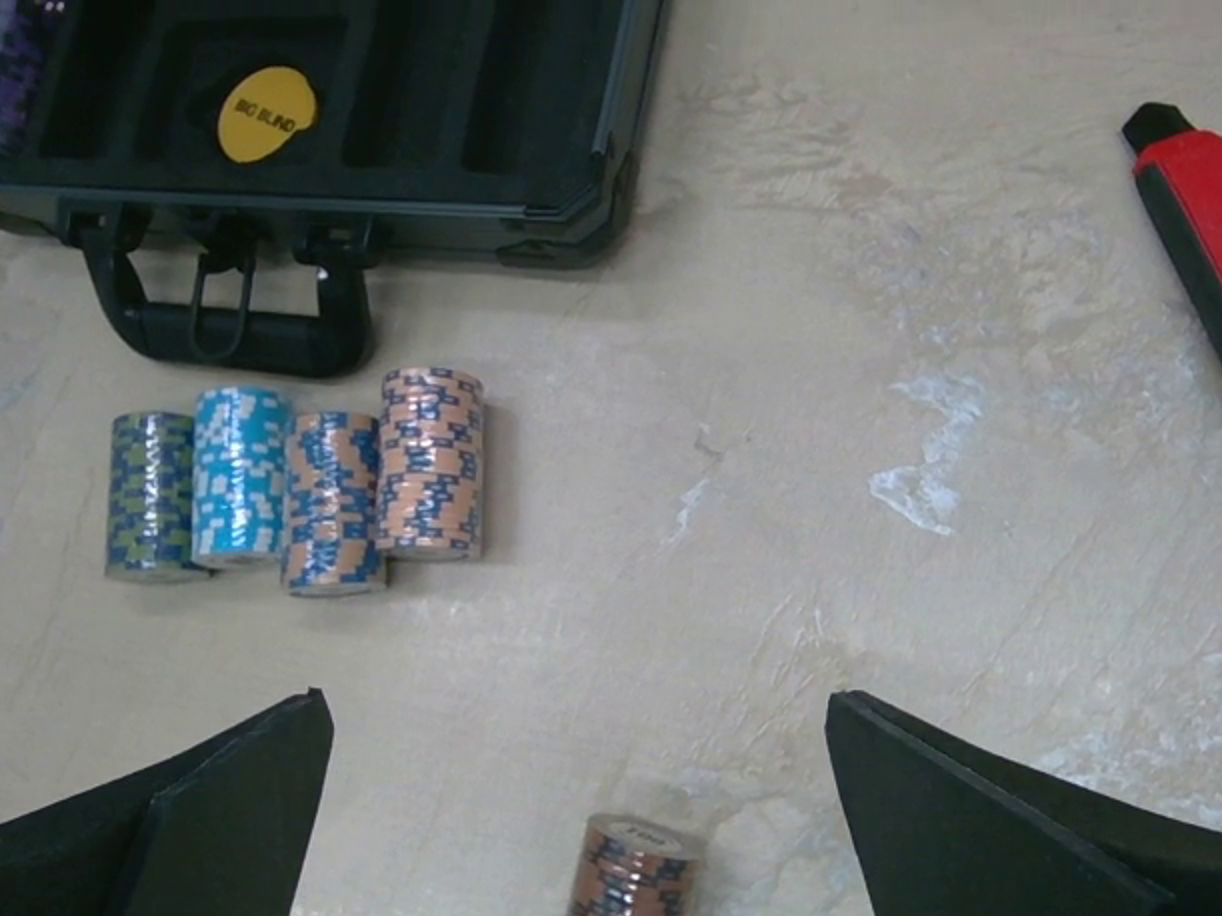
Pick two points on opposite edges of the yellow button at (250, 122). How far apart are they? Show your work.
True size ≈ 4.8 cm
Endpoints: (220, 145), (307, 81)
Apparent size = √((307 − 220)² + (145 − 81)²) = 108 px
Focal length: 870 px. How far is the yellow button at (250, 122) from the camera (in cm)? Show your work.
Distance = focal length × true size ÷ apparent size = 870 × 4.8 ÷ 108 = 38.7 cm
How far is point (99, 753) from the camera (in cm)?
37.2
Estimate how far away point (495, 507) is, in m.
0.35
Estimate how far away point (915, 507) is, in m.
0.31
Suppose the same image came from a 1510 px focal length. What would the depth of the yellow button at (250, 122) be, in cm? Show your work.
Distance = focal length × true size ÷ apparent size = 1510 × 4.8 ÷ 108 = 67.1 cm
